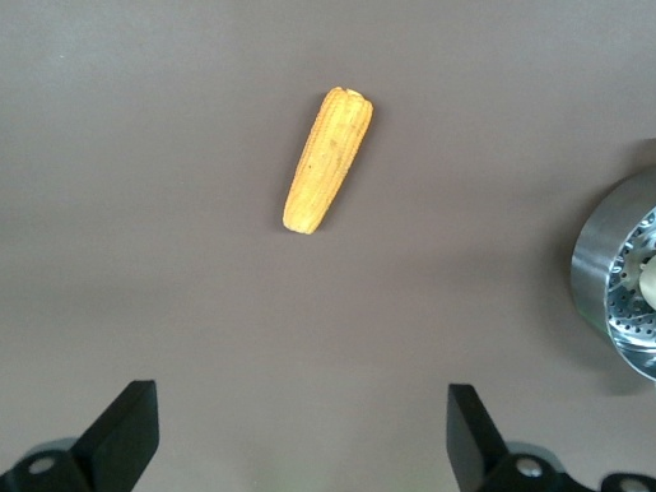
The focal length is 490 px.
How long is the corn at (x=343, y=119), as best you can tell?
A. 319 mm
B. 656 mm
C. 155 mm
D. 75 mm
C
Range to the corn at (x=343, y=119)?
A. 483 mm
B. 312 mm
C. 201 mm
A
the corn at (x=343, y=119) broader than 110 mm
A. Yes
B. No
B
